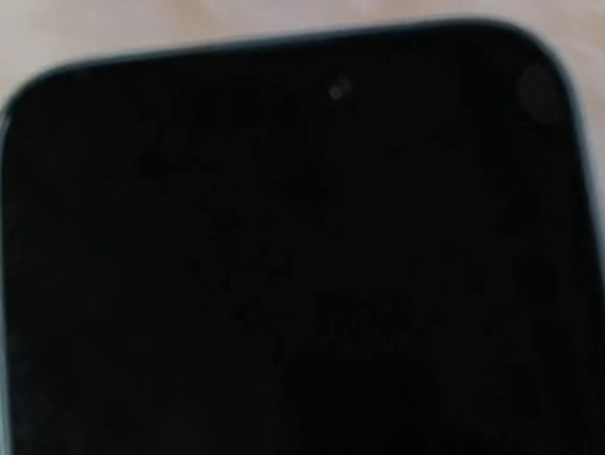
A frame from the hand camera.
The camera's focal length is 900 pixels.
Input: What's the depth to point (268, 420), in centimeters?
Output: Looks like 9.7 cm.
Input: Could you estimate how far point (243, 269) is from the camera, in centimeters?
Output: It's 10.1 cm away.
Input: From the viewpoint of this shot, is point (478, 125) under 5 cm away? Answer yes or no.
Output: No.
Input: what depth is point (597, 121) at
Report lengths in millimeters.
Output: It's roughly 219 mm from the lens.
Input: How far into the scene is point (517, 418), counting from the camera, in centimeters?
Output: Depth: 9.6 cm.
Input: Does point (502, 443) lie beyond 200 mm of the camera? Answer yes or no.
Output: No.
